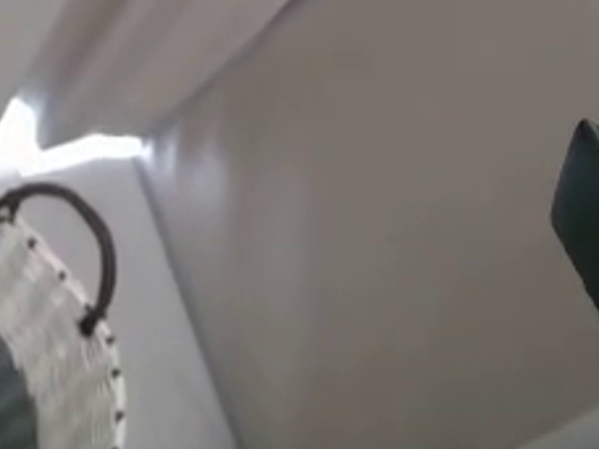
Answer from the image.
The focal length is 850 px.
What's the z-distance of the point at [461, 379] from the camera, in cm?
~118cm
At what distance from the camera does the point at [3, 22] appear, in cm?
~119cm
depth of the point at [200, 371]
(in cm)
~140cm
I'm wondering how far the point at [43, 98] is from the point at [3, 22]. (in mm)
~231mm
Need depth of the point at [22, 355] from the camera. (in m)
~0.80m
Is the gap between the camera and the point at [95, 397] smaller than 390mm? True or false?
False
